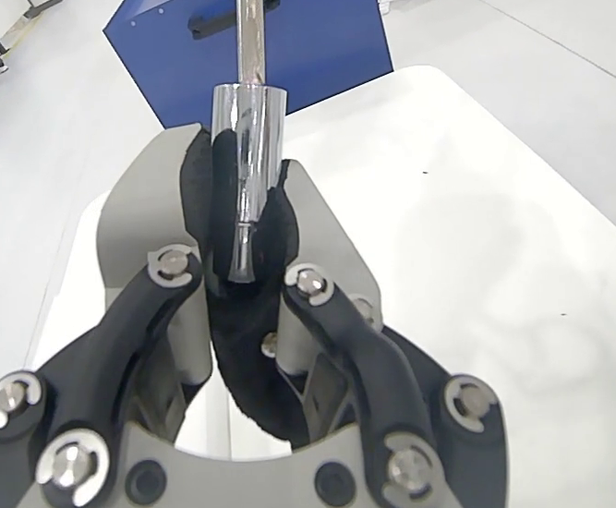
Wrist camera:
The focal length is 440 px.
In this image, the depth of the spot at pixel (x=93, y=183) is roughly 1.905 m.
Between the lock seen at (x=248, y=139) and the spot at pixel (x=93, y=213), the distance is 0.658 m.
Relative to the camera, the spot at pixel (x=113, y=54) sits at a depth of 2.952 m.
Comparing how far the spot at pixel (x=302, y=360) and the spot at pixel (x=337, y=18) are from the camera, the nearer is the spot at pixel (x=302, y=360).
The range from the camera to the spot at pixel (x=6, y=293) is 1.597 m.
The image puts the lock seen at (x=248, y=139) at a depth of 0.108 m.
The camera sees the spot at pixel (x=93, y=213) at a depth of 0.676 m.
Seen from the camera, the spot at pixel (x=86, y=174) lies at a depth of 1.982 m.
